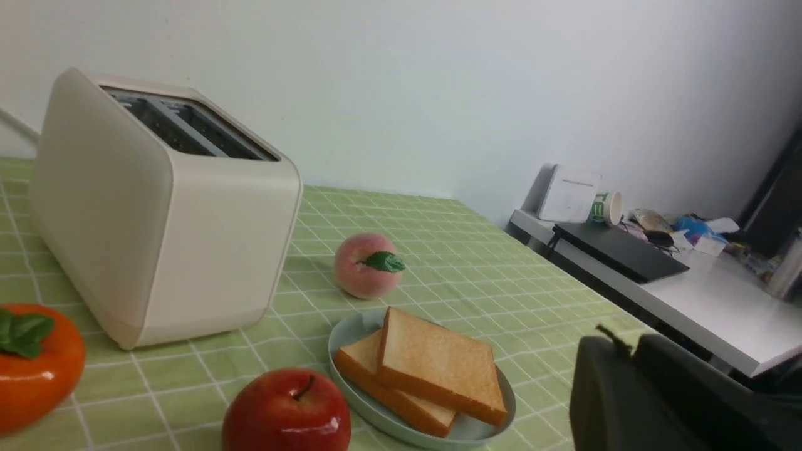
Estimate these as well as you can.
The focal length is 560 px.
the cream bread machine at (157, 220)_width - 0.237 m.
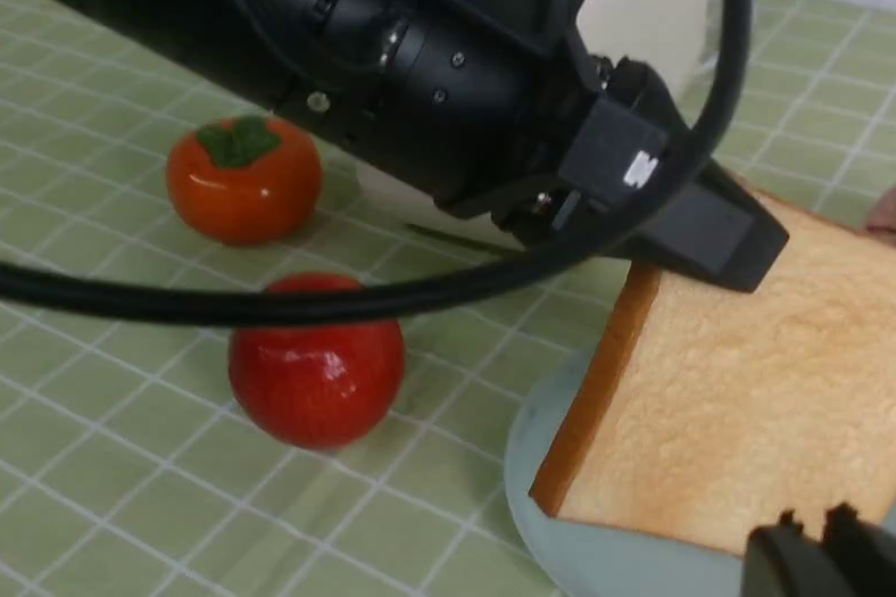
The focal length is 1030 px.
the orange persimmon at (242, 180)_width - 0.089 m.
